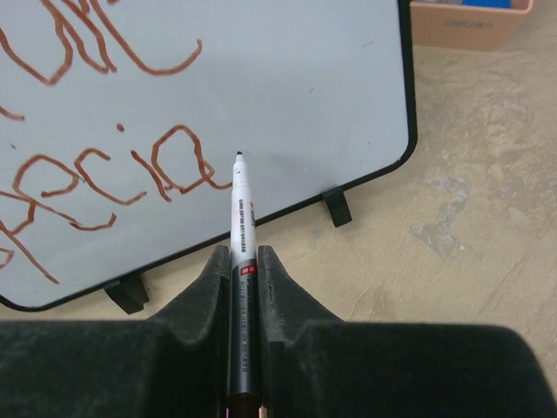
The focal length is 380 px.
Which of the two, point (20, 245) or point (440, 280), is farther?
point (440, 280)

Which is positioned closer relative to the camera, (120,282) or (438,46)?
(120,282)

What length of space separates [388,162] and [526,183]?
104 mm

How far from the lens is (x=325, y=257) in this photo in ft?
0.897

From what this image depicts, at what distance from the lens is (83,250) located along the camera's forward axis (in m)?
0.233

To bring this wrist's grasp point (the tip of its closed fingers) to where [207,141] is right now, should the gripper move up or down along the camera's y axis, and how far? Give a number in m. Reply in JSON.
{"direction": "up", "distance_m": 0.055}

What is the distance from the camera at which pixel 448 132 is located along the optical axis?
0.285 meters

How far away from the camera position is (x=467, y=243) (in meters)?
0.268

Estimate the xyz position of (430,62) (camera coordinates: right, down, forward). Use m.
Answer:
(0.115, -0.111, 0.296)

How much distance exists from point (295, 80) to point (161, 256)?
144 millimetres

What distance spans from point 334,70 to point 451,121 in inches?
5.14

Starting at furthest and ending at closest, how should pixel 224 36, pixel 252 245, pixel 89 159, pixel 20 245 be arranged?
1. pixel 20 245
2. pixel 89 159
3. pixel 224 36
4. pixel 252 245

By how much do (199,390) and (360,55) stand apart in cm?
18.9

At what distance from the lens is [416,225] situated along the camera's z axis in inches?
10.76

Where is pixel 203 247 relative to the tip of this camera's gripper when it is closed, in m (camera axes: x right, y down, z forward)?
(-0.039, 0.009, 0.109)

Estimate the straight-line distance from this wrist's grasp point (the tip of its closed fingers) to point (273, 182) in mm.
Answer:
94

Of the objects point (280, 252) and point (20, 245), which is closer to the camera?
point (20, 245)

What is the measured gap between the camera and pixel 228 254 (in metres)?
0.132

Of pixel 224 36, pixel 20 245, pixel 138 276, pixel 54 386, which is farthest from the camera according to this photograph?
pixel 138 276

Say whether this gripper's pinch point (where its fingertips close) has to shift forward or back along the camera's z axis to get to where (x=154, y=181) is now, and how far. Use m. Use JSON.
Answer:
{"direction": "forward", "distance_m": 0.066}

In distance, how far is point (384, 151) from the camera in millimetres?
243

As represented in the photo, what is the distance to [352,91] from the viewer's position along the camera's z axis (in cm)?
21.0

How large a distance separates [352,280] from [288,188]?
82 mm

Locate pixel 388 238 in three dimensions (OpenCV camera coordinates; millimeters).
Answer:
(77, 21, 273)

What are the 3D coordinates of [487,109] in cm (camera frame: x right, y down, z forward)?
(15.1, -7.2, 28.6)

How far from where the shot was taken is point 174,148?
0.204m

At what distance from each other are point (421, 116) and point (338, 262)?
0.125 m
